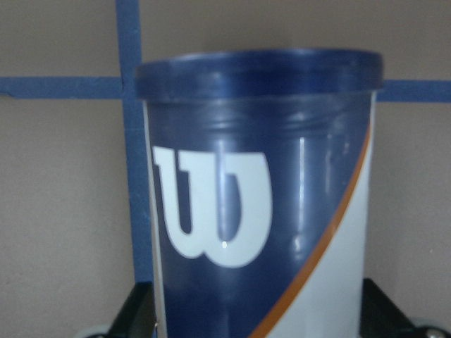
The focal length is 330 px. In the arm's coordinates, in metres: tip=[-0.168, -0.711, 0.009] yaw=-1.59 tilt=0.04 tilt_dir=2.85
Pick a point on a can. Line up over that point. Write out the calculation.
Can: pixel (261, 176)
Spot straight below the gripper: (250, 277)
Offset right in the picture ≈ -0.001 m
Offset up in the picture ≈ 0.067 m
Picture right, in the arm's axes = (cos(yaw), sin(yaw)) = (cos(-1.59), sin(-1.59)) = (-0.019, -1.000)
Picture up, in the arm's axes = (-sin(yaw), cos(yaw)) = (1.000, -0.019)
Move = offset right * picture right + offset up * picture up = -0.001 * (-0.019, -1.000) + 0.067 * (1.000, -0.019) = (0.067, 0.000) m
Goal = tip + move = (-0.168, -0.711) + (0.067, 0.000) = (-0.101, -0.711) m
Distance to move = sqrt(0.067^2 + 0.000^2) = 0.067 m
Lined up before the move (within 0.02 m)? 0.067 >= 0.02, so no
